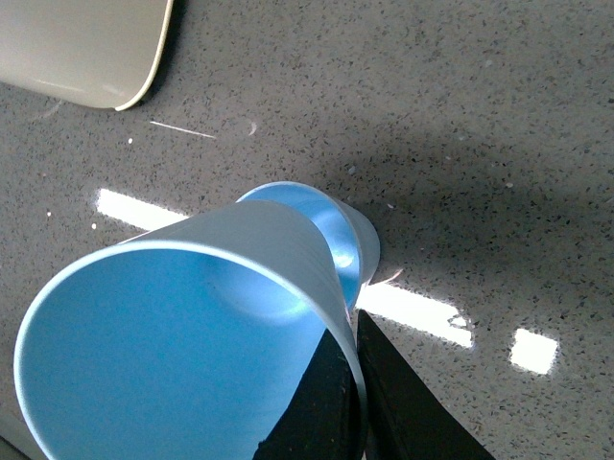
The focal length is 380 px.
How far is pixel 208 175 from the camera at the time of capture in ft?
0.987

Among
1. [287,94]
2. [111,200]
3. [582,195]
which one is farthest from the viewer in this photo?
[111,200]

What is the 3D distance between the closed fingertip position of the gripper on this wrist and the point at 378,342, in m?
0.018

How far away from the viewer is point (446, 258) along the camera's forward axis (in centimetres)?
23.2

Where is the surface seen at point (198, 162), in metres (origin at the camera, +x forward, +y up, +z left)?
(0.305, 0.058, 0.087)

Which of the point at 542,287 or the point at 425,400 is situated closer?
the point at 425,400

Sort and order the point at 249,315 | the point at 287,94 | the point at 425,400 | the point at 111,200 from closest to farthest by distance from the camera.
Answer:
the point at 425,400
the point at 249,315
the point at 287,94
the point at 111,200

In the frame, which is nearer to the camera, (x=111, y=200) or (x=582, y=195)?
(x=582, y=195)

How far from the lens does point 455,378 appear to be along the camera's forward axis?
9.14 inches

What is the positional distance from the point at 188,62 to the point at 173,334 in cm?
24.7

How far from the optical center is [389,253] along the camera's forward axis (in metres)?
0.245

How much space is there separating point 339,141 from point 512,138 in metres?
0.104

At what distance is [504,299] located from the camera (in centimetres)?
22.0

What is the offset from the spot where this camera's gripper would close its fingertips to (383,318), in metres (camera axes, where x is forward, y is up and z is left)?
(0.149, -0.032, -0.041)

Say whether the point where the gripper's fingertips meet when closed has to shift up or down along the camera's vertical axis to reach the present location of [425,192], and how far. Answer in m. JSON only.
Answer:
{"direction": "up", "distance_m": 0.049}

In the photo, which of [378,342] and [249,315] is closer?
[378,342]

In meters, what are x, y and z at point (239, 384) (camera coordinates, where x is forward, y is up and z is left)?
(0.138, -0.054, 0.025)

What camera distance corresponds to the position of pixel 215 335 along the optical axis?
153mm

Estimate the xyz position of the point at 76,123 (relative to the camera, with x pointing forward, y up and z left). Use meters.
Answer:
(0.361, 0.106, 0.220)

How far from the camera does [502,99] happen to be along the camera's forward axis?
216mm

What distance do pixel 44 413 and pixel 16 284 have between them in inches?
16.13

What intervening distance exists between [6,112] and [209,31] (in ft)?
0.886

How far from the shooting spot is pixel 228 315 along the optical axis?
0.542ft

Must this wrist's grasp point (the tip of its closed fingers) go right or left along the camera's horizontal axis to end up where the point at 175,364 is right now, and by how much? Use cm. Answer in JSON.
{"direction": "left", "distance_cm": 5.3}

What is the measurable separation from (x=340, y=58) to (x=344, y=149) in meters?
0.061

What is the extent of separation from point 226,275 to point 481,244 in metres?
0.149

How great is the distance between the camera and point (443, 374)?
0.771 ft
